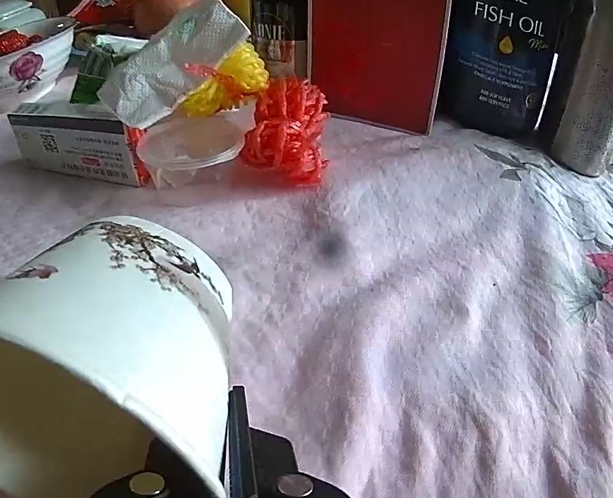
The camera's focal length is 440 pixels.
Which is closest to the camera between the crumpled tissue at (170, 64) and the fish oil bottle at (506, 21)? crumpled tissue
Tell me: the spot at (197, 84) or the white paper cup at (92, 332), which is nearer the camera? white paper cup at (92, 332)
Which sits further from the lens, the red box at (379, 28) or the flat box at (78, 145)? red box
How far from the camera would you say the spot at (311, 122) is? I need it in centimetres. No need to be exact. 24
